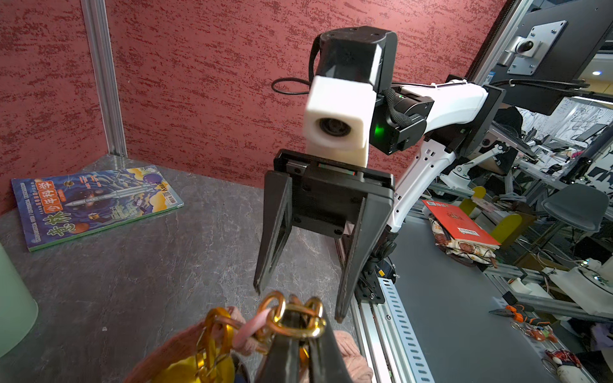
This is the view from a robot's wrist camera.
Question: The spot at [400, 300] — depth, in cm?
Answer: 52.3 centimetres.

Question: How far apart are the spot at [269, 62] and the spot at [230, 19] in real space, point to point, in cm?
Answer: 13.0 centimetres.

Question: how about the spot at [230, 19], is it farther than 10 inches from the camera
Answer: Yes.

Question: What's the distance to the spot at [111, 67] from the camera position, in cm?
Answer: 59.2 centimetres.

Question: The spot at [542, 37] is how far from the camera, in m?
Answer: 0.545 metres.

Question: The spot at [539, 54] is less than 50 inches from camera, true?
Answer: Yes.

